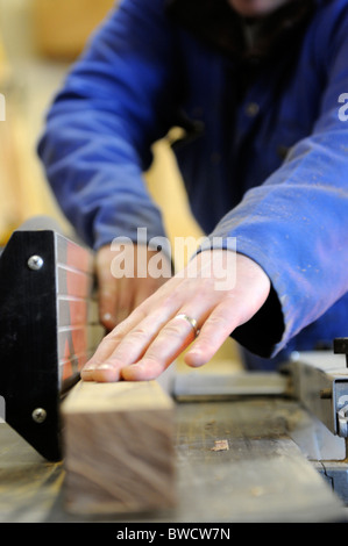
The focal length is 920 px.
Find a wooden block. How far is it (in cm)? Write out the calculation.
Position in the image: (119, 447)
Opposite edges: (118, 382), (118, 512)
Size in pixels = 512 - 382 = 130 px
True size ≈ 9.5 cm
Depth = focal length · true size / size in pixels = 920 · 9.5 / 130 = 67.2 cm
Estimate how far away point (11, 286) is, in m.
0.85
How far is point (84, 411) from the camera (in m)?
0.67
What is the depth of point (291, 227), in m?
0.91
